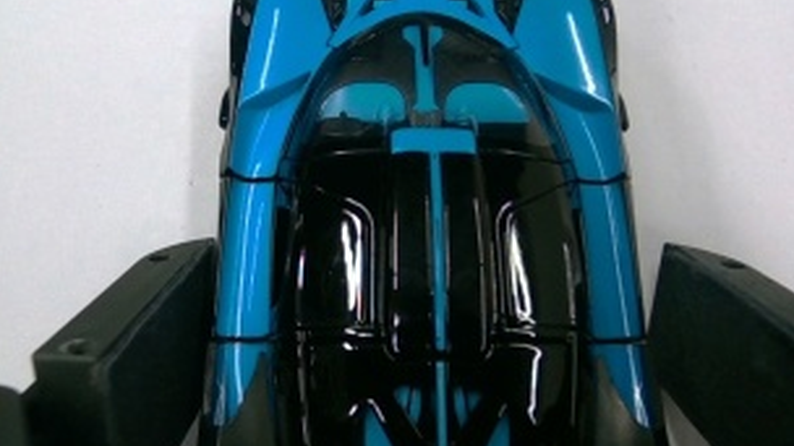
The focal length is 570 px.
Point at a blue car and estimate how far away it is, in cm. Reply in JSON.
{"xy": [429, 410], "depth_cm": 6.3}
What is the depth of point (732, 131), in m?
0.115
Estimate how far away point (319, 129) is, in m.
0.077
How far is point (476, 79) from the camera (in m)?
0.081
